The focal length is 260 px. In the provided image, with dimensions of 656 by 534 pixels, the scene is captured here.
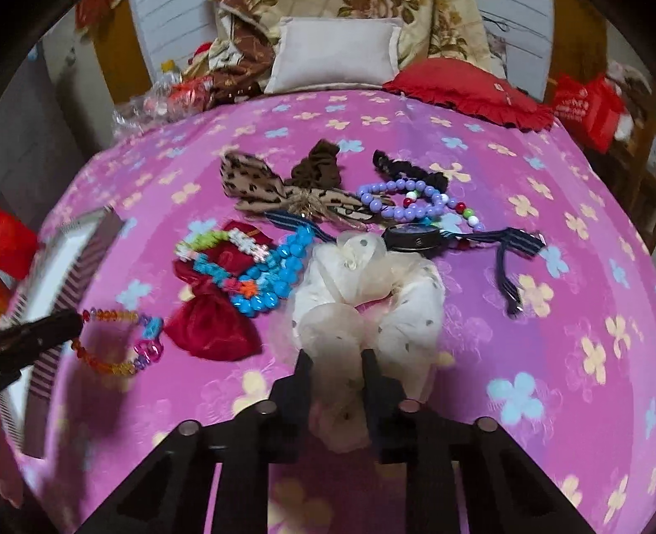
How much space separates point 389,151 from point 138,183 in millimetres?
403

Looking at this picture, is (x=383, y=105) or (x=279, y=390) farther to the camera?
(x=383, y=105)

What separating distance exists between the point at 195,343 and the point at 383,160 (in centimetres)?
21.1

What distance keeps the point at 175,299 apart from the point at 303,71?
0.764 meters

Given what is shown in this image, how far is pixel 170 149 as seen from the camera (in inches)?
16.10

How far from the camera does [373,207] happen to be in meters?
0.184

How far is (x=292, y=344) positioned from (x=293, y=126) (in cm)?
34.6

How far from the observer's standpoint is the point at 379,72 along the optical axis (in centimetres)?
58.3

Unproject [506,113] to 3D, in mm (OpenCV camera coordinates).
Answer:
(342, -310, 345)

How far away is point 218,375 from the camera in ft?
0.452

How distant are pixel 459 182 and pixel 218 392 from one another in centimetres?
28.0

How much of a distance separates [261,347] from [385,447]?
0.105 m

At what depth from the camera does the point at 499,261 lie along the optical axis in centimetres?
15.6

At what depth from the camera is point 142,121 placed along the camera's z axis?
2.089 feet

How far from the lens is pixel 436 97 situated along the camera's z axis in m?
0.408

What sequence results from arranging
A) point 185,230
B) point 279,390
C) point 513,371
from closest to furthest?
1. point 279,390
2. point 513,371
3. point 185,230

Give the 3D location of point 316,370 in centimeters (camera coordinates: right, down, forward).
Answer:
(-0.5, 4.4, 10.3)

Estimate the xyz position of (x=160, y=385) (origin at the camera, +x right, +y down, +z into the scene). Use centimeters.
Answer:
(-11.5, 7.8, 13.5)

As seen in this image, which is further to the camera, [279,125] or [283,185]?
[279,125]

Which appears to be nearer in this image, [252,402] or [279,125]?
[252,402]

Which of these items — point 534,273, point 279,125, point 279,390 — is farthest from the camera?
point 279,125

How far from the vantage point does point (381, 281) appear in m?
0.138

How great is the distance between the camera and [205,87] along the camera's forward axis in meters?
0.669
